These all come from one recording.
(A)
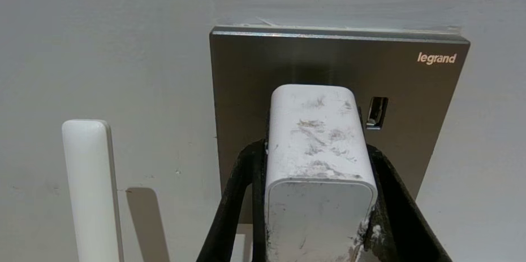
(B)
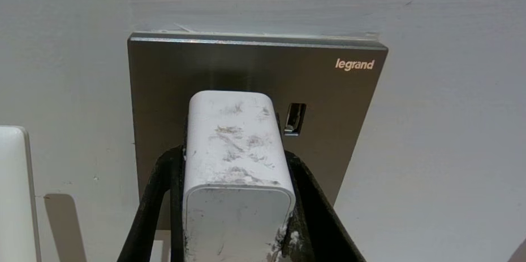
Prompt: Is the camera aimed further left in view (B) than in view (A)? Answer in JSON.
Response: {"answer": "no"}

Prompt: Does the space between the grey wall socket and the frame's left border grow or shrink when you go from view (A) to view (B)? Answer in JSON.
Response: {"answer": "shrink"}

